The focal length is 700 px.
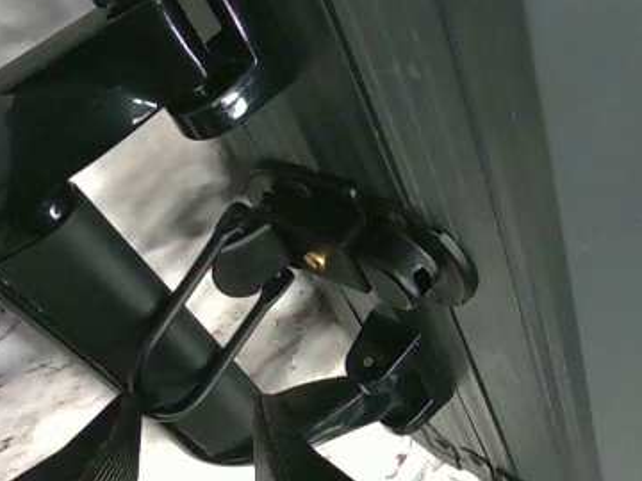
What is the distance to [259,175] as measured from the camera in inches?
6.17

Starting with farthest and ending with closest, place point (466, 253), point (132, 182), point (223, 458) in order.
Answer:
point (223, 458)
point (132, 182)
point (466, 253)

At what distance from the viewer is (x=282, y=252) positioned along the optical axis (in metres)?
0.161

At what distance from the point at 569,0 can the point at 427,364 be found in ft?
0.400

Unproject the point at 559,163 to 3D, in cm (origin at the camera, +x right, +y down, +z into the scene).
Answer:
(3.3, -1.0, 10.4)

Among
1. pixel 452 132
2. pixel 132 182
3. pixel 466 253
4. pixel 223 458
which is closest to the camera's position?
pixel 452 132

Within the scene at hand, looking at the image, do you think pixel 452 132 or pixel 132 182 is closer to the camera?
pixel 452 132

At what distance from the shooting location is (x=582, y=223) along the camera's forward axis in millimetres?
114

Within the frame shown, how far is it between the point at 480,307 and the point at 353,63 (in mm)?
65

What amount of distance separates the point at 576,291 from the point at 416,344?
0.062m

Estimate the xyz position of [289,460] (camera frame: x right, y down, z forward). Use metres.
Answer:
(-0.005, 0.033, 0.101)

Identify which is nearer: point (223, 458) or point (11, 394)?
point (11, 394)

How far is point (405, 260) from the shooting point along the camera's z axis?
14.0cm

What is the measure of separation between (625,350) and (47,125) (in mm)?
115

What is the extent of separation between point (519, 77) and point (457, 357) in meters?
0.102

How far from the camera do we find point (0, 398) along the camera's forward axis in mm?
146

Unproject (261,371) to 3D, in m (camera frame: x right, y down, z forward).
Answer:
(-0.018, 0.041, 0.214)

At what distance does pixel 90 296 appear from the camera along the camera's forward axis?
135 mm

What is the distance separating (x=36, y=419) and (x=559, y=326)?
0.381 ft

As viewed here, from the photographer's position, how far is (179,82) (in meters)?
0.114

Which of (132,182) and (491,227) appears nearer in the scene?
(491,227)

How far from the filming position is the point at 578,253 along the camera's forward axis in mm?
119

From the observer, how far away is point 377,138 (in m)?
0.123
